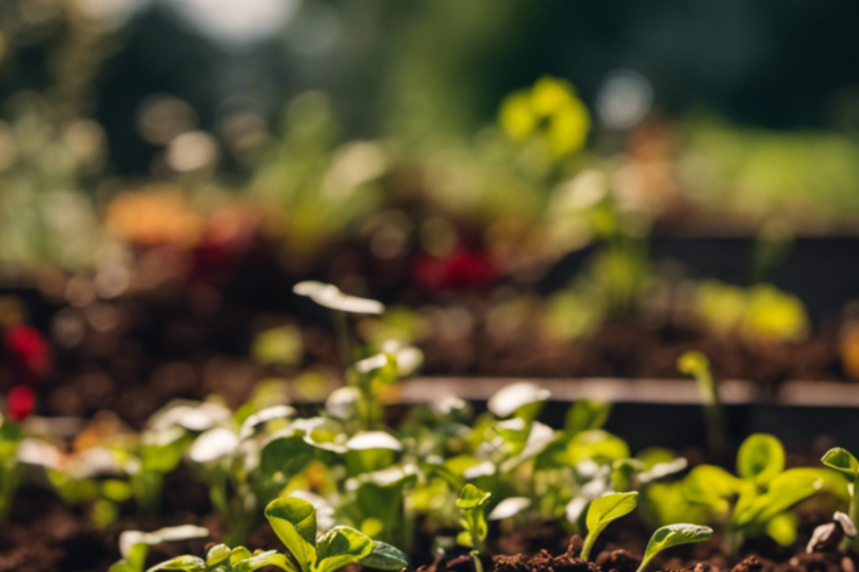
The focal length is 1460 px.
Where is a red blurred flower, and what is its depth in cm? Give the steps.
Location: (457, 270)
Endpoints: (415, 273), (497, 267)
Apparent size = √((497 - 415)² + (273 - 267)²) = 82 px
Actual size ≈ 6.0 cm
Depth = focal length × actual size / apparent size = 1460 × 6.0 / 82 = 106.8 cm
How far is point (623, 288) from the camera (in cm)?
97.9
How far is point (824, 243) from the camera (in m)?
1.184
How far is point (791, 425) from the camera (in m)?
0.718
